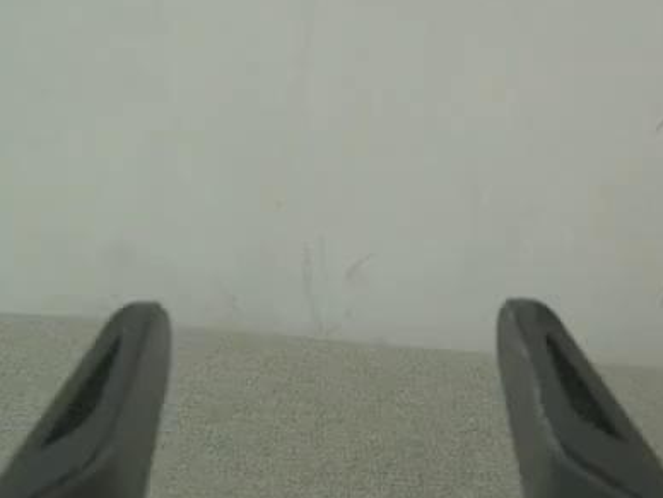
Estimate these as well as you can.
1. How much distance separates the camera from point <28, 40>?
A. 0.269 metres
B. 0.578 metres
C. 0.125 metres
B. 0.578 metres
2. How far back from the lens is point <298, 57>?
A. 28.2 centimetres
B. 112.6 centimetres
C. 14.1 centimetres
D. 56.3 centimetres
D. 56.3 centimetres
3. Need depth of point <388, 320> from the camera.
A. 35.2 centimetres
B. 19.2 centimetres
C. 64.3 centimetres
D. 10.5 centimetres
C. 64.3 centimetres
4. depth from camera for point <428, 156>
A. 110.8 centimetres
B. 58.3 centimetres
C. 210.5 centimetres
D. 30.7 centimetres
B. 58.3 centimetres
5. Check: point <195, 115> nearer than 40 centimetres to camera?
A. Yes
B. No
B. No
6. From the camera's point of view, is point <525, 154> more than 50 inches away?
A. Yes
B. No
B. No
